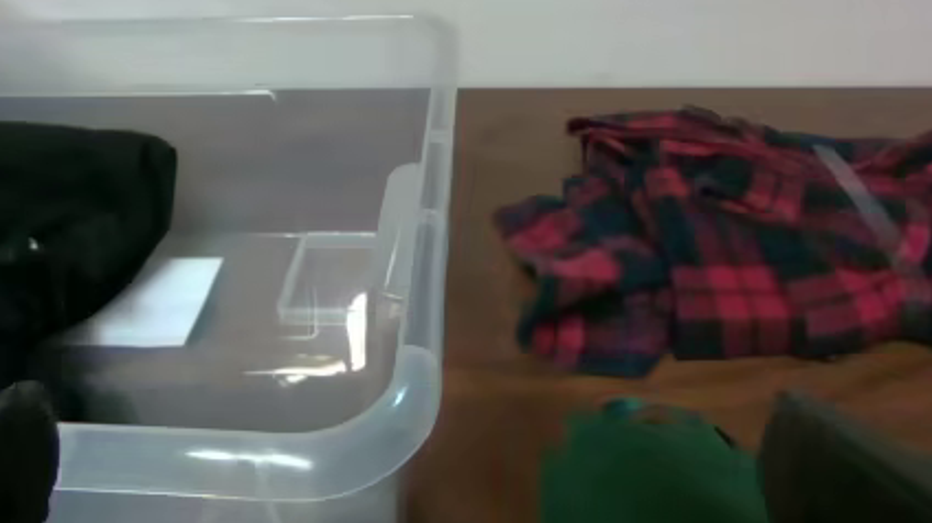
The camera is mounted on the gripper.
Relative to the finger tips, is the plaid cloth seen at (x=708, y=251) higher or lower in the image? higher
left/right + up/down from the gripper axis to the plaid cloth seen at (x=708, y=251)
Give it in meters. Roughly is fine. 0.14 to the right and 0.10 down
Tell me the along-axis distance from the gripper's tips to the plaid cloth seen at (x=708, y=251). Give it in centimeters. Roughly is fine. 22
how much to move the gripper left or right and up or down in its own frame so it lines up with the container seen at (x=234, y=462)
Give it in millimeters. 32 to the left and 29 down
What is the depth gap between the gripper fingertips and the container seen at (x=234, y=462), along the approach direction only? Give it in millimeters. 25
